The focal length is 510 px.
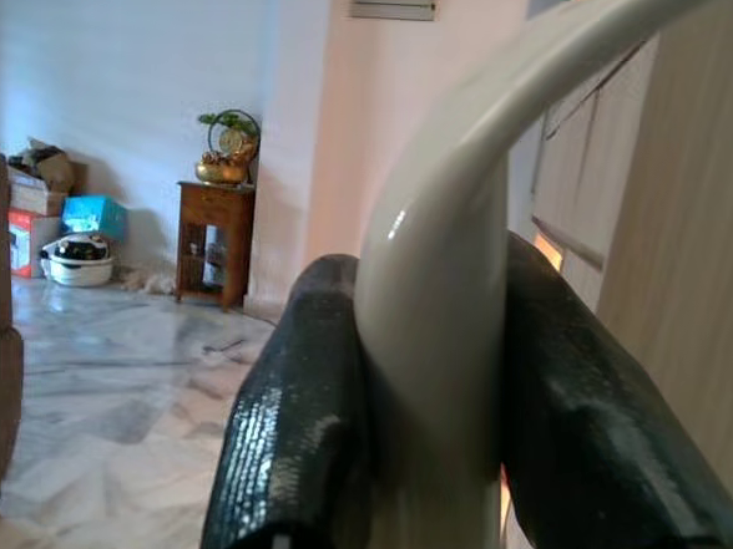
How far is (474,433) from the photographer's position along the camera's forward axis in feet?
0.22

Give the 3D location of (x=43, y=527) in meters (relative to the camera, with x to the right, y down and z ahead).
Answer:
(-0.674, 0.528, 1.046)

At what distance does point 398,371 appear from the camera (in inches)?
2.60

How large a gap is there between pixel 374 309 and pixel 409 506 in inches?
1.19

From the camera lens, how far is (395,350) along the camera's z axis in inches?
2.57

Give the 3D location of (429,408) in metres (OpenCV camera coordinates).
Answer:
(0.008, 0.018, 0.067)

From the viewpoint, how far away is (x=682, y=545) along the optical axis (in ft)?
0.23

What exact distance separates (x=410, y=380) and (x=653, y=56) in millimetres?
723

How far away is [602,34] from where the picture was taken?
96mm

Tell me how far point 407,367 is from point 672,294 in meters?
0.72

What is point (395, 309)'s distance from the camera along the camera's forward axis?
0.208 feet

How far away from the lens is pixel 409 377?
6.6cm

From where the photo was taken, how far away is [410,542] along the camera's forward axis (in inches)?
2.94

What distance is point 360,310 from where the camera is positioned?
6.8 centimetres

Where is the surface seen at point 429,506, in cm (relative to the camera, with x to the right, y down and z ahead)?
(0.9, 3.3, 7.2)
